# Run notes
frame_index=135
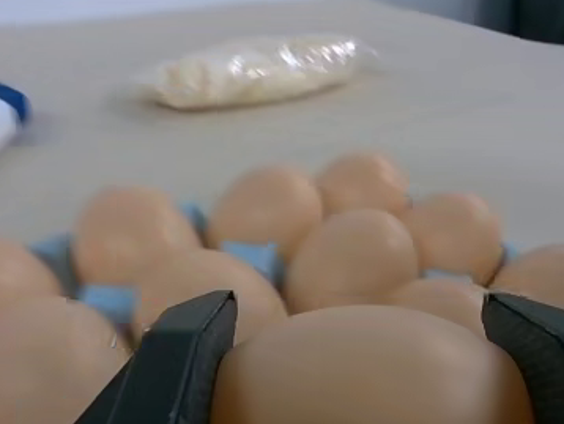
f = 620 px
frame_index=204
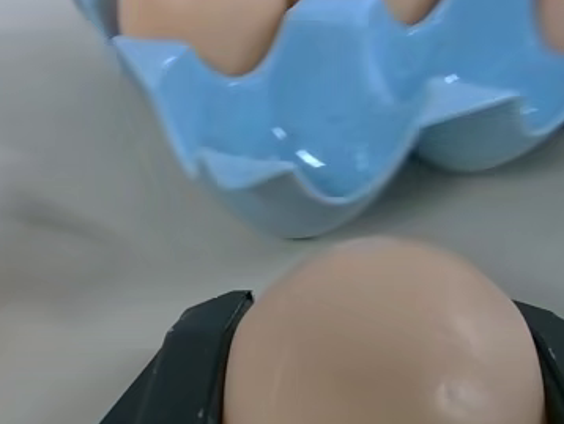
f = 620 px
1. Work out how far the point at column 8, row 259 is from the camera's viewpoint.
132 mm
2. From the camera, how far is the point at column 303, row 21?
141 mm
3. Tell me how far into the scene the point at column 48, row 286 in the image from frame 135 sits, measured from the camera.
185 mm
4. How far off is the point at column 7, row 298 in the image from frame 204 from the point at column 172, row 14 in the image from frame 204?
70 mm
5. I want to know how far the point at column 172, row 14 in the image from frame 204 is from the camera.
142 mm
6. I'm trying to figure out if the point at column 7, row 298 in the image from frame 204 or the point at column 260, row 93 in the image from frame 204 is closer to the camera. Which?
the point at column 7, row 298 in the image from frame 204
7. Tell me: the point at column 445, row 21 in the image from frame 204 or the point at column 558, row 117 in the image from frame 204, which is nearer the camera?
the point at column 558, row 117 in the image from frame 204
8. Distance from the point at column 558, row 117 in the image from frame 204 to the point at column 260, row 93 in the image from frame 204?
65 mm
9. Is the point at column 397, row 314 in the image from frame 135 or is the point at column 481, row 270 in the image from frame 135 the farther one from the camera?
the point at column 481, row 270 in the image from frame 135
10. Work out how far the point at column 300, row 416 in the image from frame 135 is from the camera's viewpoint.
73 mm
